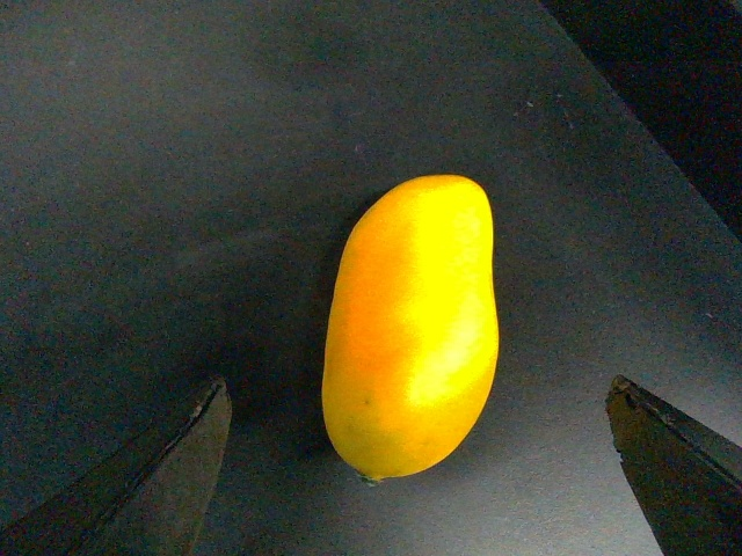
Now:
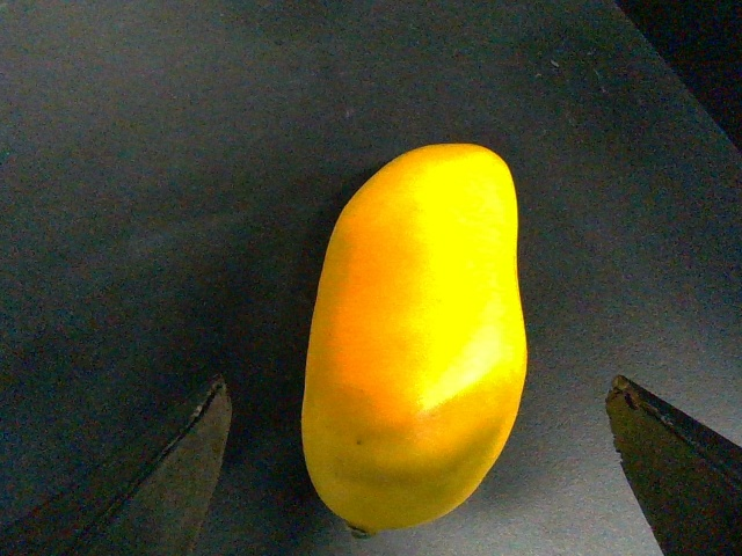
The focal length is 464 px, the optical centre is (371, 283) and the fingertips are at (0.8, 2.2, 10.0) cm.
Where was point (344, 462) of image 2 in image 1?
[355, 421]
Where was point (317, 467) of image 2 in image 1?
[333, 424]
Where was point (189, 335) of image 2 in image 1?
[227, 328]
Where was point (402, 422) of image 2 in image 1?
[400, 393]
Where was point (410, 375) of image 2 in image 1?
[406, 358]
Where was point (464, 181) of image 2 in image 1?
[448, 206]
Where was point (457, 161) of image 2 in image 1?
[443, 190]
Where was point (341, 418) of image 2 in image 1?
[352, 389]
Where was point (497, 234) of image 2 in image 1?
[476, 249]
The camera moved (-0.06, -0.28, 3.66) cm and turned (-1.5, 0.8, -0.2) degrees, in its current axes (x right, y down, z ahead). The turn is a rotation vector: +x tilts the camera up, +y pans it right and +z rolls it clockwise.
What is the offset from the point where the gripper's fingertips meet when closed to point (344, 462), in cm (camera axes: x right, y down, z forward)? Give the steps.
Match in image 1: (355, 421)
Lens distortion: small
Without the rotation = (355, 421) rotated by (1.5, -0.8, 0.2) degrees = (348, 408)
Shift in y = 408 - 462 = -54 px
Pixels from centre = 408 - 283 = 125 px
Depth = (focal length * move down - pixels from centre * move ahead) / shift = (464 * (-0.28) - 125 * 3.66) / (-54) = (-129.92 - 457.5) / (-54) = -587.42 / (-54) = 10.9 cm
Right of the camera = (x - centre x) * depth / focal length = (344 - 371) * 10.9 / 464 = -0.6 cm
Down from the camera = (y - centre y) * depth / focal length = (462 - 283) * 10.9 / 464 = 4.2 cm
Offset = (right, down, depth) - fingertips = (-0.6, 4.2, 10.9) - (0.8, 2.2, 10.0) = (-1.4, 2.0, 0.9) cm
If I closed now, would that point be between the fingertips? no
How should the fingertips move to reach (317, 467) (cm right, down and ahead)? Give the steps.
Match in image 1: (333, 424)
Lens distortion: small
Without the rotation = (333, 424) rotated by (1.5, -0.8, 0.2) degrees = (326, 411)
Shift in y = 411 - 467 = -56 px
Pixels from centre = 411 - 283 = 128 px
Depth = (focal length * move down - pixels from centre * move ahead) / shift = (464 * (-0.28) - 128 * 3.66) / (-56) = (-129.92 - 468.48) / (-56) = -598.4 / (-56) = 10.7 cm
Right of the camera = (x - centre x) * depth / focal length = (317 - 371) * 10.7 / 464 = -1.2 cm
Down from the camera = (y - centre y) * depth / focal length = (467 - 283) * 10.7 / 464 = 4.2 cm
Offset = (right, down, depth) - fingertips = (-1.2, 4.2, 10.7) - (0.8, 2.2, 10.0) = (-2.0, 2.0, 0.7) cm
If I closed now, would that point be between the fingertips? no
